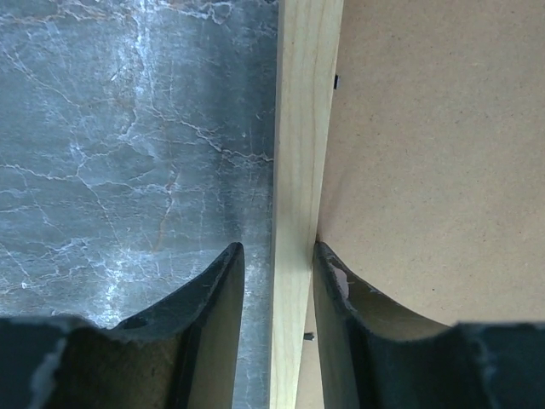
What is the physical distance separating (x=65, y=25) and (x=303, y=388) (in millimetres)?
212

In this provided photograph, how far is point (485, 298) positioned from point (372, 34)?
0.474 feet

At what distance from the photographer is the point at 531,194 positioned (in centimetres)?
14.4

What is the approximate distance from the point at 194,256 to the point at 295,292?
0.048m

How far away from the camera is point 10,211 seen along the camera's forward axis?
13.9cm

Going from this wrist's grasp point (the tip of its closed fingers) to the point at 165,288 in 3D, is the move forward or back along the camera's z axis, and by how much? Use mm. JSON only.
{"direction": "forward", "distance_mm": 20}

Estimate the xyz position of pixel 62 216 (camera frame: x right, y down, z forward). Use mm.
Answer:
(-80, 4, 142)

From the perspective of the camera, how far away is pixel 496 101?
0.397ft

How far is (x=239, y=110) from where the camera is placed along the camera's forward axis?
12.3 centimetres

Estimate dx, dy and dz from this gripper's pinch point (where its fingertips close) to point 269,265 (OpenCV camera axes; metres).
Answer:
(-0.003, 0.008, 0.017)

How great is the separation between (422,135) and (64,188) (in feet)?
0.427

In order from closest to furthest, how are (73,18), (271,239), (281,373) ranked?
(73,18)
(271,239)
(281,373)

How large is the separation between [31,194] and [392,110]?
131mm

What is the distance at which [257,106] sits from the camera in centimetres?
12.3

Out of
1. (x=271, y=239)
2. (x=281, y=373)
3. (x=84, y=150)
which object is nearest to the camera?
(x=84, y=150)

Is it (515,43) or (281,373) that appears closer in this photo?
(515,43)

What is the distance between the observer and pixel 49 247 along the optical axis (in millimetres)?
151

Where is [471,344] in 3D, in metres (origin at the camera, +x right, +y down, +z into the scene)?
(0.017, 0.012, 0.032)

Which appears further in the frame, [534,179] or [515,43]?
[534,179]

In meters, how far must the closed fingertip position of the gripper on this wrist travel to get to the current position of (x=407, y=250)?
0.058

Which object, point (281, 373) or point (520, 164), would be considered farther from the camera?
point (281, 373)

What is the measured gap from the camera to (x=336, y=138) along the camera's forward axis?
0.416ft

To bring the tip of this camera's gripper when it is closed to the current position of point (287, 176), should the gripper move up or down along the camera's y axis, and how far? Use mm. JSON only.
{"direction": "up", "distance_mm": 29}

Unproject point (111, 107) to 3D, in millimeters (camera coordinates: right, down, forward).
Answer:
(-52, -31, 119)

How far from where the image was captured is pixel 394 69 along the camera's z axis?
11.4 centimetres

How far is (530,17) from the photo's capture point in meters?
0.107
